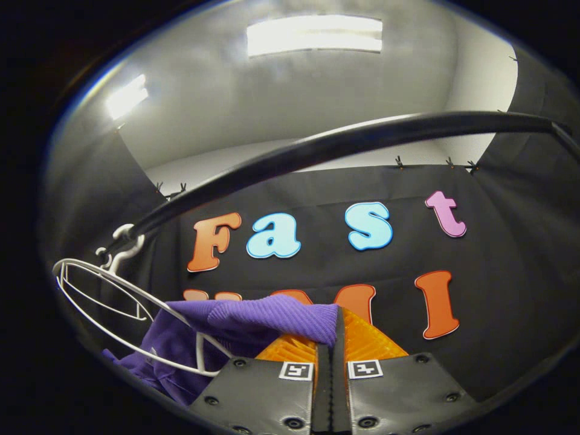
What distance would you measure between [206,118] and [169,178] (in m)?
0.786

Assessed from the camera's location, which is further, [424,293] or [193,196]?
[424,293]

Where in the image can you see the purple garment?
(253, 320)

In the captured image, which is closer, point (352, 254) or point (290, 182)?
point (352, 254)

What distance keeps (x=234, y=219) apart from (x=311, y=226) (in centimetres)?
39.9

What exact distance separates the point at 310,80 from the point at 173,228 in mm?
1697

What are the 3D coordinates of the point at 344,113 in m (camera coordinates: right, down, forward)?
(0.488, -1.195, 1.648)

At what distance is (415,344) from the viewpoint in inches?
16.84

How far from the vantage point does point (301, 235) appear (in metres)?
0.827

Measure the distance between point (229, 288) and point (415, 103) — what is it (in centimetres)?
239.9

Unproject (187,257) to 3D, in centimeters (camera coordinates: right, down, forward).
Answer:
(-53.3, 22.1, 87.6)

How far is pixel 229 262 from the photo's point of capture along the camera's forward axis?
818 mm

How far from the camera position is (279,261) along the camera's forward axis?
0.774 meters

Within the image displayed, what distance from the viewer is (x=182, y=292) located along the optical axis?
771 millimetres

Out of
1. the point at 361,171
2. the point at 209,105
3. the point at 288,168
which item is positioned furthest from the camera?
the point at 209,105

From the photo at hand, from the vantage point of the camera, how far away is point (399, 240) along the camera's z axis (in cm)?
70.9

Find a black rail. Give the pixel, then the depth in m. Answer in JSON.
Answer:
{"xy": [325, 145], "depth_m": 0.104}

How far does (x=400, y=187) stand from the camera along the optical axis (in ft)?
2.913

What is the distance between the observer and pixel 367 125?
0.300ft
